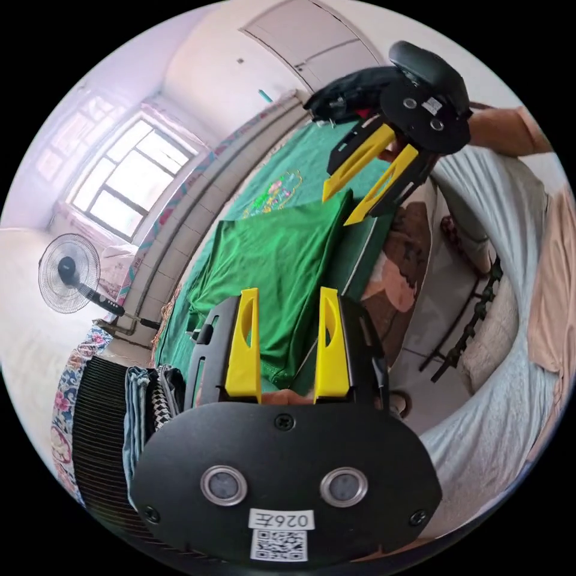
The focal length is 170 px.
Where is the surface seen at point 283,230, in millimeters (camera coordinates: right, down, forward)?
(-21, -206, 529)

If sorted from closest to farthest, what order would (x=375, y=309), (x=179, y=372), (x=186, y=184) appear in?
1. (x=375, y=309)
2. (x=179, y=372)
3. (x=186, y=184)

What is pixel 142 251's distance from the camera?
56.63 inches

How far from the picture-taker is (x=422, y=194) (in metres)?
0.322

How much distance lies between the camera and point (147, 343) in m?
1.673

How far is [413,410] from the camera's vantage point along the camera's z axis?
525mm

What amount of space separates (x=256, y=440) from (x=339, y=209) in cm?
44.9

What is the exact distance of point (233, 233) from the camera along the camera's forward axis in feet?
2.612

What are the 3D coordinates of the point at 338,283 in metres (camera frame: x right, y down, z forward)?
(0.096, -0.020, 0.329)

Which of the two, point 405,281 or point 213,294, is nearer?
point 405,281

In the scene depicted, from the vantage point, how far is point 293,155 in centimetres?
84.8

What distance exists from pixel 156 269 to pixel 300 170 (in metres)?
1.888

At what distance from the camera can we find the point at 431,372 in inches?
21.54

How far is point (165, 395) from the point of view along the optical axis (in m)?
0.479

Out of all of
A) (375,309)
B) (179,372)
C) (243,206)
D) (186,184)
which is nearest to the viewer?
(375,309)

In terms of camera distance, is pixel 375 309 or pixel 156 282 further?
pixel 156 282

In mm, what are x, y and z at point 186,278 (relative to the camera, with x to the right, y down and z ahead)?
(-796, -118, 1153)

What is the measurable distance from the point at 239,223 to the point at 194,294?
0.442m

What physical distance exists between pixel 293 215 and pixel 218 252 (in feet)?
1.556

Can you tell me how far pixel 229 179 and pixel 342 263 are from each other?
2.281m

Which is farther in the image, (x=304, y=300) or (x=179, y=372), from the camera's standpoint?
(x=179, y=372)

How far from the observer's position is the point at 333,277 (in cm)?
34.1

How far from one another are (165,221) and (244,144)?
1.522 m
